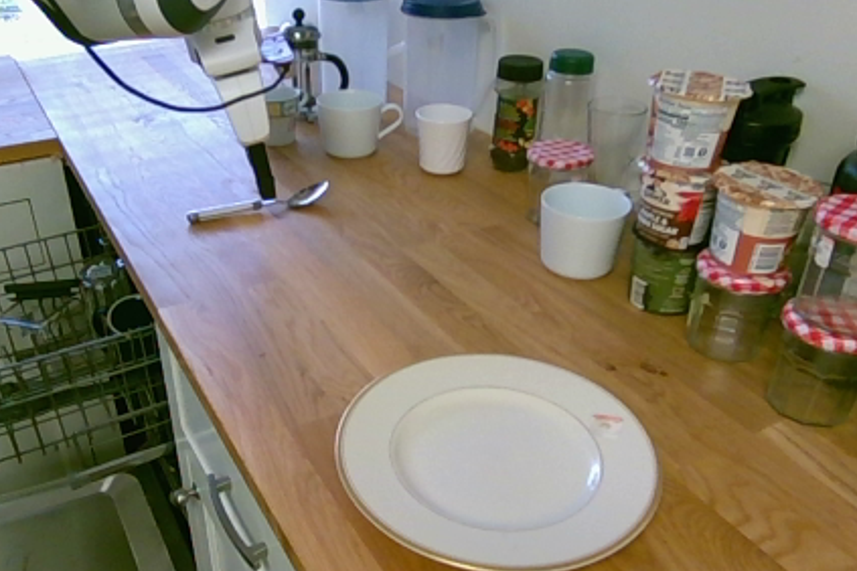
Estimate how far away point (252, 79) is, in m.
0.836
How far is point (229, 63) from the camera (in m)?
0.823
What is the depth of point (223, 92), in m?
0.834
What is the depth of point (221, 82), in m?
0.835
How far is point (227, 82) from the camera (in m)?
0.835
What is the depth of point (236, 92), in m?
0.835
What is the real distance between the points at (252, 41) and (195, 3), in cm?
9.2
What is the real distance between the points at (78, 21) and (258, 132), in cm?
21.0
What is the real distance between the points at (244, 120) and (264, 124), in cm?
2.3
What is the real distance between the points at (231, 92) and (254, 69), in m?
0.035
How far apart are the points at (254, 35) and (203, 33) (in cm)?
5.6
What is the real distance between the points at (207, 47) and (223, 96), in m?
0.055
